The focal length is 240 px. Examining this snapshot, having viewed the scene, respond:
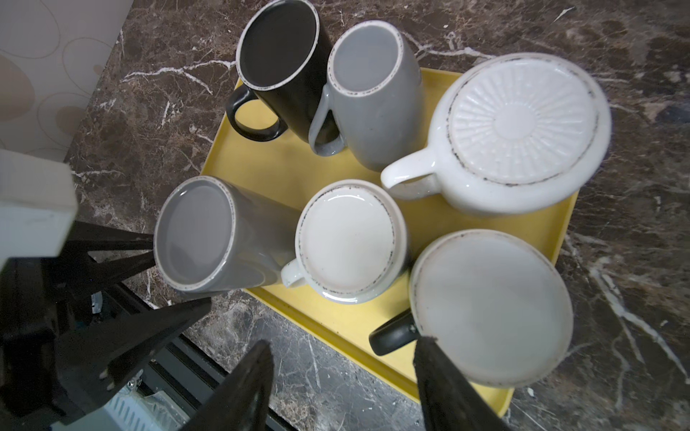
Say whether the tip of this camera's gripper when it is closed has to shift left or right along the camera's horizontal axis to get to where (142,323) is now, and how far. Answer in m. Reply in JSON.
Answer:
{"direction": "left", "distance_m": 0.121}

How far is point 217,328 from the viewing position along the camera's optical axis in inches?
11.19

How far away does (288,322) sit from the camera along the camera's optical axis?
257 mm

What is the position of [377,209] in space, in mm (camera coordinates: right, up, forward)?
(22, 2, 161)

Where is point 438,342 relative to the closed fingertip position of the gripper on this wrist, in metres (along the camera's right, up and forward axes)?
(0.047, -0.009, 0.024)

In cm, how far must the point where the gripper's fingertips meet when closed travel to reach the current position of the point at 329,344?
14.7

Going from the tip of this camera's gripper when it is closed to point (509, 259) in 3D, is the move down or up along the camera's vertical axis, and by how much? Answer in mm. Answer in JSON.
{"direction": "up", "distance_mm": 30}

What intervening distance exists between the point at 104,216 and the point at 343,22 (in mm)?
455

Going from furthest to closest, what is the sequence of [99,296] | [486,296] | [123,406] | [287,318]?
[99,296] → [123,406] → [287,318] → [486,296]

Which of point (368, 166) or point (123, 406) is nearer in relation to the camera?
point (368, 166)

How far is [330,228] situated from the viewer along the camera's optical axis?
17.1 centimetres

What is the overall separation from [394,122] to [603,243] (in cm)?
18.5

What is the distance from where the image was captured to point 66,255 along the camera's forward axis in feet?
0.509

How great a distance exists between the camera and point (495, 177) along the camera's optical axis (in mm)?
136

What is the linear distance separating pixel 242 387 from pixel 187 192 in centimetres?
15.0

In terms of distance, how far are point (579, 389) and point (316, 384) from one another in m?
0.213

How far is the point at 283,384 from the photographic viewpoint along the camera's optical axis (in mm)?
248

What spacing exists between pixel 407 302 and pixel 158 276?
329 mm

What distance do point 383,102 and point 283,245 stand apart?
0.426 ft

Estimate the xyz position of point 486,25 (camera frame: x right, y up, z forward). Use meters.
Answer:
(0.144, 0.178, 0.244)

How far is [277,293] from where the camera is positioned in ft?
0.863

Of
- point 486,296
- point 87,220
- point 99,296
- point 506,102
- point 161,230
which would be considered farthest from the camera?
point 87,220

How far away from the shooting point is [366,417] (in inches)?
8.61

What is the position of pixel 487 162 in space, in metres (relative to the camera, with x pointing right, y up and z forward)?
(0.082, 0.027, 0.139)

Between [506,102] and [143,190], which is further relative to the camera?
[143,190]

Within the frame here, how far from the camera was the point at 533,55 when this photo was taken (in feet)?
0.460

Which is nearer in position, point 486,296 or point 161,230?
point 486,296
